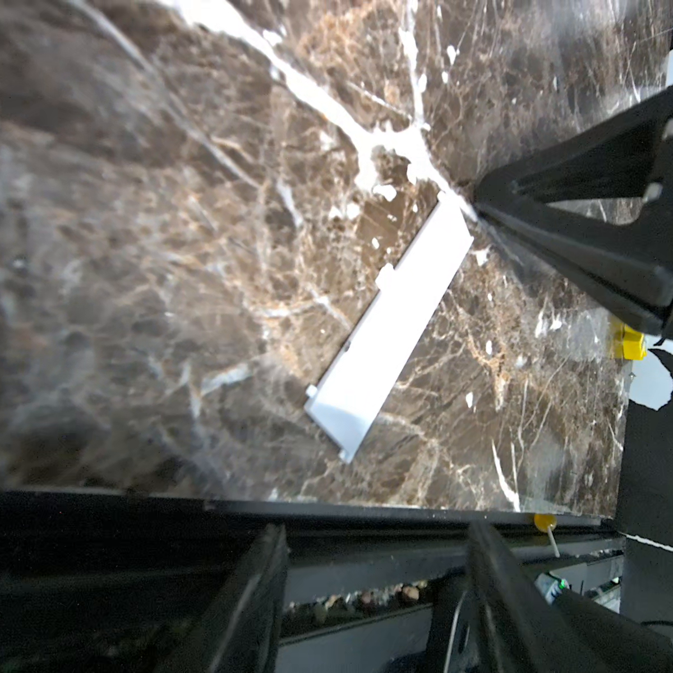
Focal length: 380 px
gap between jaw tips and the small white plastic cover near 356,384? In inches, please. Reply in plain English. The small white plastic cover near 356,384 lies roughly 1.6 in from the fingertips.
